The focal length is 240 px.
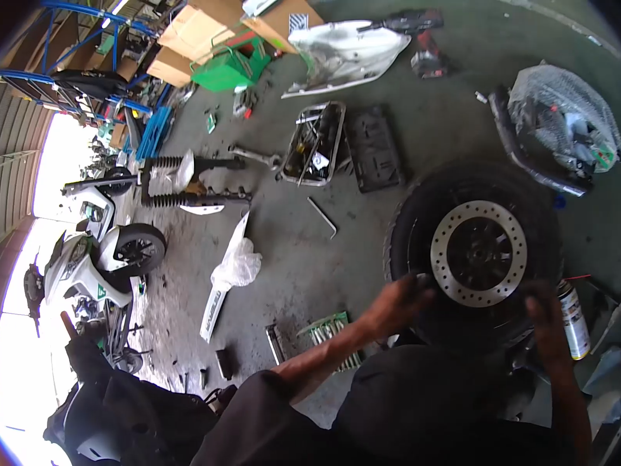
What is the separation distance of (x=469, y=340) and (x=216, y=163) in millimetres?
1096

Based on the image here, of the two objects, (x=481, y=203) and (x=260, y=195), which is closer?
(x=481, y=203)

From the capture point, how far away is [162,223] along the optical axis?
5.048 ft

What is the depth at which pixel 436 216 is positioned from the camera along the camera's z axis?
477 millimetres

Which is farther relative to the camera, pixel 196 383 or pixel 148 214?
pixel 148 214

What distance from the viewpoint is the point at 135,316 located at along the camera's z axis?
6.056 feet

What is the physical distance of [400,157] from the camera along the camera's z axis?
1.992 ft

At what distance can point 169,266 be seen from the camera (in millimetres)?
1373

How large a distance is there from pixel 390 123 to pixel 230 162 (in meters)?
0.668

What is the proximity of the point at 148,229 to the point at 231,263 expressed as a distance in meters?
0.819

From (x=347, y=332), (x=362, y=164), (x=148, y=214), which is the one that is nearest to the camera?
(x=347, y=332)

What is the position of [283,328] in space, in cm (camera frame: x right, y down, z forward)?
(-9.4, 32.9, 77.4)

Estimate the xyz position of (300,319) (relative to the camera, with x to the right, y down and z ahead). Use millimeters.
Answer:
(-34, 281, 743)

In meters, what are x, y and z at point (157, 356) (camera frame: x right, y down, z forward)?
(-1.252, 0.979, 1.441)

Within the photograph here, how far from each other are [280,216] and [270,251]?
133 mm

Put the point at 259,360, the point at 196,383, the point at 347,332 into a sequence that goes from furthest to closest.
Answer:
the point at 196,383
the point at 259,360
the point at 347,332

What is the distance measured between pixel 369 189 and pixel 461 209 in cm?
27.6

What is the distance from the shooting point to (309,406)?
1.110 ft

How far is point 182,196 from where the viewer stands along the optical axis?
0.778 m

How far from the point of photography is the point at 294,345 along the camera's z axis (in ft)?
2.431

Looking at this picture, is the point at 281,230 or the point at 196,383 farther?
the point at 196,383

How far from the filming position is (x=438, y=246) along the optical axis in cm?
44.6

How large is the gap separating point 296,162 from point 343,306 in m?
0.488
